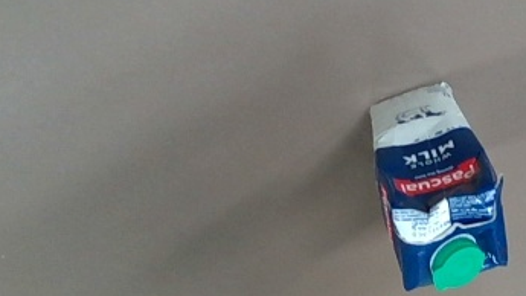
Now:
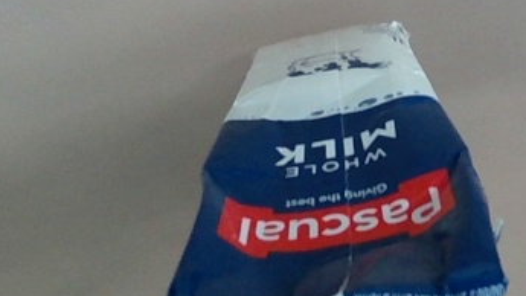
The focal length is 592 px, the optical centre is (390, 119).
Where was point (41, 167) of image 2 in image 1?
[179, 224]
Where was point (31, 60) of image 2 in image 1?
[161, 144]
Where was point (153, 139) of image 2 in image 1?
[260, 186]
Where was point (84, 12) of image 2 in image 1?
[197, 101]
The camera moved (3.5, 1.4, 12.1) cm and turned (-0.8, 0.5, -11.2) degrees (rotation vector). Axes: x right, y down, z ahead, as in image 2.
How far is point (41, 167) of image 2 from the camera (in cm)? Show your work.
Match in image 1: (179, 224)
Lens distortion: small
Without the rotation = (179, 224) rotated by (0.8, -0.5, 11.2) degrees = (158, 172)
Disparity in x = 158 - 41 = 117 px
Pixels from centre = 158 - 390 = -232 px
Depth = (focal length * move right - pixels from centre * move ahead) / disparity = (592 * 3.5 - (-232) * 12.1) / 117 = (2072 - (-2807.2)) / 117 = 4879.2 / 117 = 41.7 cm
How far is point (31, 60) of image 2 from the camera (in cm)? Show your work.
Match in image 1: (161, 144)
Lens distortion: small
Without the rotation = (161, 144) rotated by (0.8, -0.5, 11.2) degrees = (155, 90)
Disparity in x = 155 - 31 = 124 px
Pixels from centre = 155 - 390 = -235 px
Depth = (focal length * move right - pixels from centre * move ahead) / disparity = (592 * 3.5 - (-235) * 12.1) / 124 = (2072 - (-2843.5)) / 124 = 4915.5 / 124 = 39.6 cm
